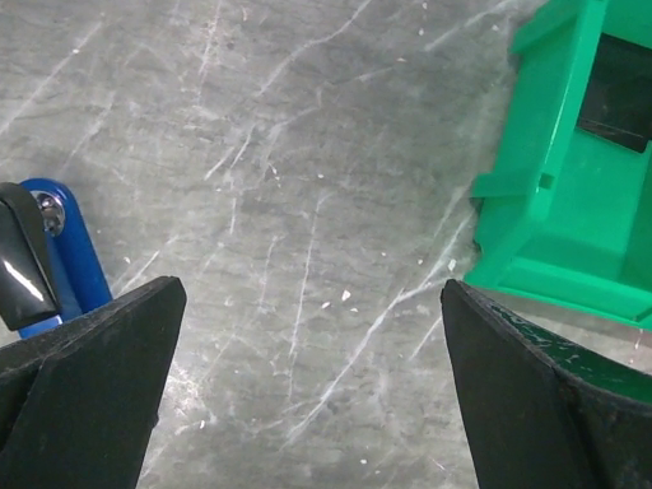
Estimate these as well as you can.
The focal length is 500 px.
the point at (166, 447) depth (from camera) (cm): 29.2
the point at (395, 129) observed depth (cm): 29.4
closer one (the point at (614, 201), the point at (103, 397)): point at (103, 397)
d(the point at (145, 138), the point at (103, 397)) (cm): 20.7
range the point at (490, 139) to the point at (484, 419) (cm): 22.5
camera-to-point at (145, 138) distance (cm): 27.9
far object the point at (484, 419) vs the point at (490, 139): point at (490, 139)
